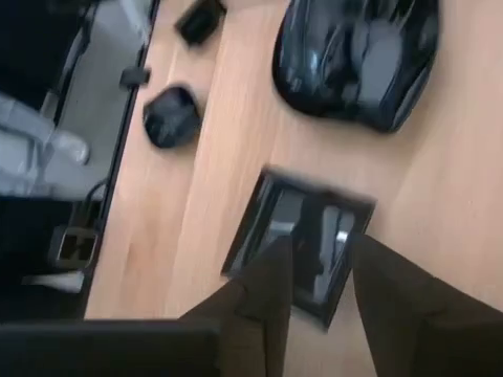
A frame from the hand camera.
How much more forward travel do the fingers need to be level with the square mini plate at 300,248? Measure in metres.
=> 0.05 m
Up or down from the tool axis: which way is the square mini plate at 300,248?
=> down
